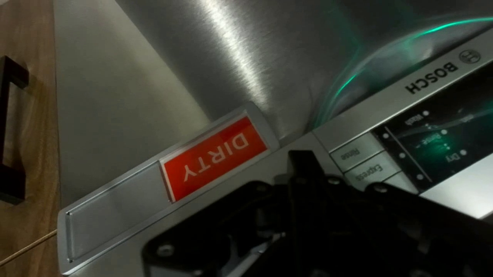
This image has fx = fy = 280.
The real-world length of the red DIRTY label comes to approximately 8 cm.
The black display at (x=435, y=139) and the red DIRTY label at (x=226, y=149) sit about 13 cm from each other.
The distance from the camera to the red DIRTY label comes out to 21 cm.
